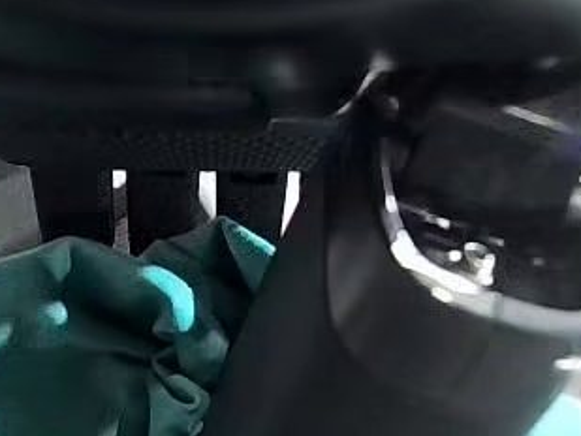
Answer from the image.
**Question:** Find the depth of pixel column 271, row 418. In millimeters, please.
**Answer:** 68

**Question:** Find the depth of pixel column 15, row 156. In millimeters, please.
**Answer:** 81

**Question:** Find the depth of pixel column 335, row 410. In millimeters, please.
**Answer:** 63

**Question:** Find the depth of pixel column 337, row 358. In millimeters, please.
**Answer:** 60

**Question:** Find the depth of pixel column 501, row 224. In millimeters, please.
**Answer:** 65

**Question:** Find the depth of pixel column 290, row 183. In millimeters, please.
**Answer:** 109

